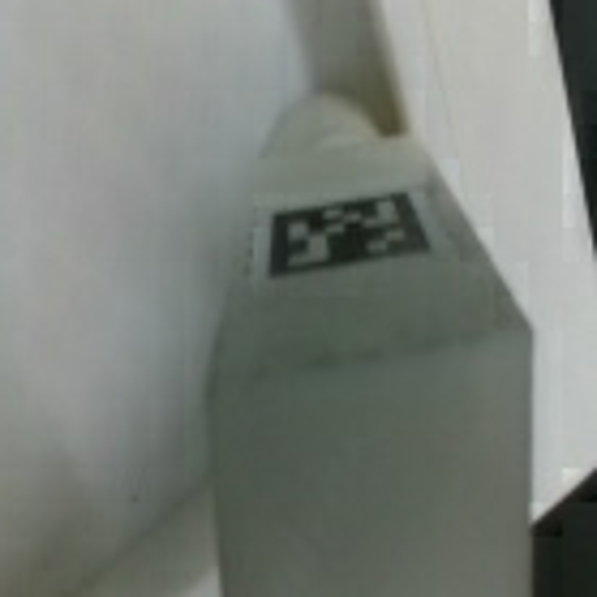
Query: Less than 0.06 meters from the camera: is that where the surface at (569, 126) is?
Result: no
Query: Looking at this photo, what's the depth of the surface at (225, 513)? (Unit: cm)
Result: 6.4 centimeters
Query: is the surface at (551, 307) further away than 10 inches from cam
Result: no
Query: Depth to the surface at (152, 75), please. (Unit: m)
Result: 0.147 meters
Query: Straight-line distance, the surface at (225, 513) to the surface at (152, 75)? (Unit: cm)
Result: 9.5 centimeters
